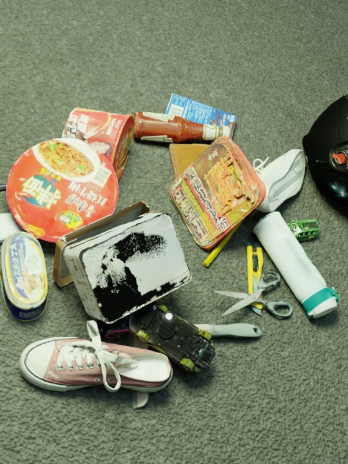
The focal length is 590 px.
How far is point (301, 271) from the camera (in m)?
1.14
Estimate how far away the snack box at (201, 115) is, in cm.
133.3
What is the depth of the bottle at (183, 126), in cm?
126.7
